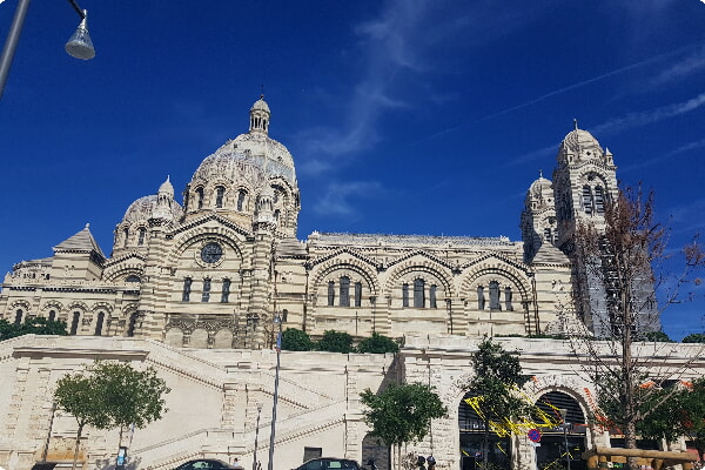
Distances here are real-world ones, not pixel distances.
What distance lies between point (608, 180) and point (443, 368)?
96.8 ft

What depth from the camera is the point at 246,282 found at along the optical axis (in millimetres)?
42875

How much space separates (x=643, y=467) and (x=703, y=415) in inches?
197

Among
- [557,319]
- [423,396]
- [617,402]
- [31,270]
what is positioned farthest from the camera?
[31,270]

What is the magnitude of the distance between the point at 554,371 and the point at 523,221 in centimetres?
3990

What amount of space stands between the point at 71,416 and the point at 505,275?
32570mm

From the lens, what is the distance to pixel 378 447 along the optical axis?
29531 mm

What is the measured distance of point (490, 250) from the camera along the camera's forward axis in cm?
5153

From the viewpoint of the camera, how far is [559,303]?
46031 mm

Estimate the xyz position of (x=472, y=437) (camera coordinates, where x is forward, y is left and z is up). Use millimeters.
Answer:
(29219, -6051, -10183)

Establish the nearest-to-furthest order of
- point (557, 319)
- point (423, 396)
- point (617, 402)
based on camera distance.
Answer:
point (617, 402)
point (423, 396)
point (557, 319)

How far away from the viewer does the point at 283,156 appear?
61.0 m

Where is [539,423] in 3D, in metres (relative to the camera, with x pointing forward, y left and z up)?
(29.66, -9.56, -9.62)

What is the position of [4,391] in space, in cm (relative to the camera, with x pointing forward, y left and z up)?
(3222, 1930, -869)

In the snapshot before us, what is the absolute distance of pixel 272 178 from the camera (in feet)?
187

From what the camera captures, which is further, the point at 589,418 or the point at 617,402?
the point at 589,418

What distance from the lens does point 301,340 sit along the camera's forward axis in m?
39.8

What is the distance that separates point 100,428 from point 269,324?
57.7 feet

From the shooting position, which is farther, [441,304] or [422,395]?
[441,304]

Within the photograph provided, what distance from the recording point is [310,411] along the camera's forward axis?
1143 inches

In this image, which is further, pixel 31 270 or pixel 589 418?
pixel 31 270

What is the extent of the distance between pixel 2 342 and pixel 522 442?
95.0ft

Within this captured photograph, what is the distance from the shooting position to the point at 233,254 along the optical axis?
44219mm
